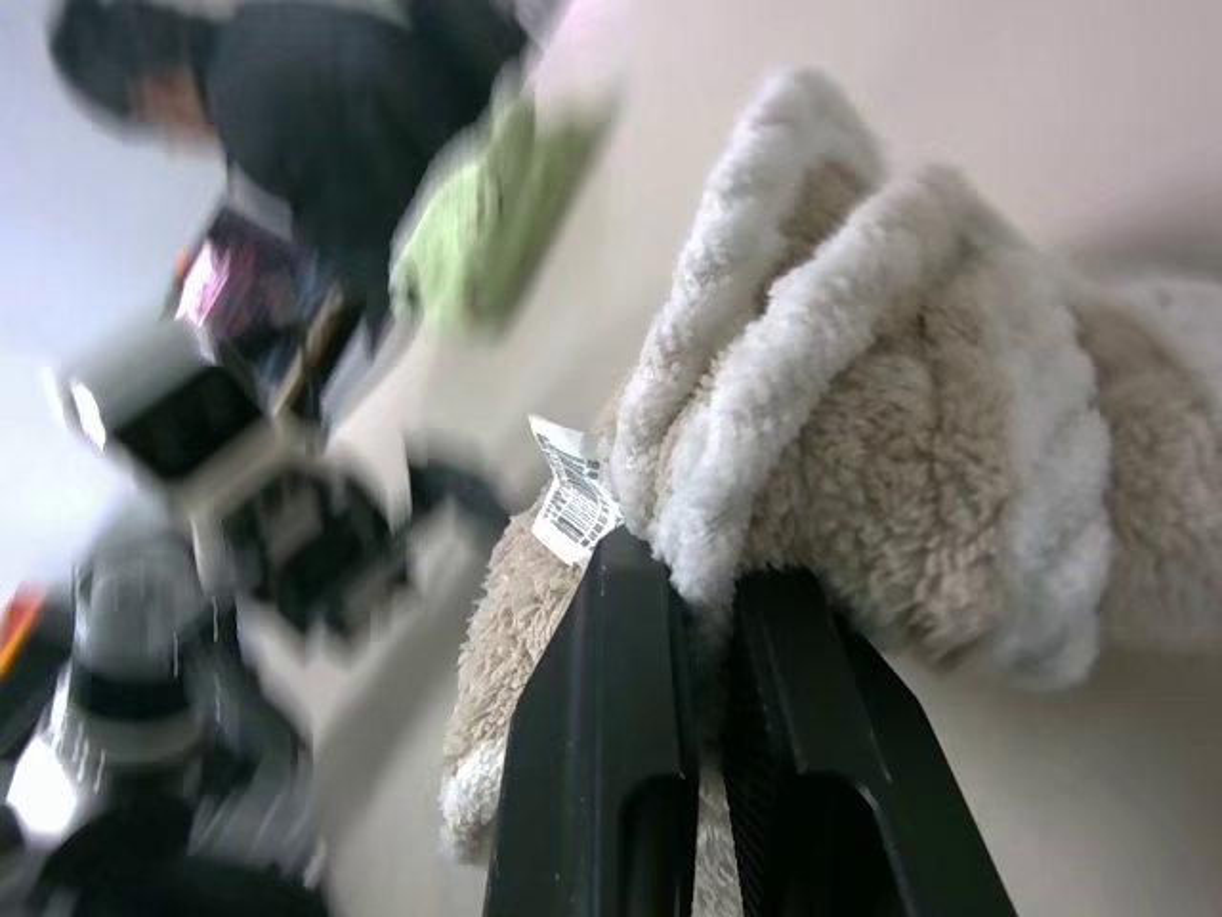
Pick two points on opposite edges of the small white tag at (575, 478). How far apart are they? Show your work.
True size ≈ 2.1 cm
Opposite edges: (574, 431), (578, 566)
Size in the image = √((578 − 574)² + (566 − 431)²) = 135 px
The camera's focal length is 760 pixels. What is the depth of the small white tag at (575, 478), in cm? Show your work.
Distance = focal length × true size / size in the image = 760 × 2.1 / 135 = 11.8 cm
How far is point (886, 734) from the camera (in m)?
0.06
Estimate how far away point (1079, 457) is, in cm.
7.0
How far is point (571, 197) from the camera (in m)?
0.42
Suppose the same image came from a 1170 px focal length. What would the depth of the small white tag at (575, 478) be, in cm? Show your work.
Distance = focal length × true size / size in the image = 1170 × 2.1 / 135 = 18.2 cm
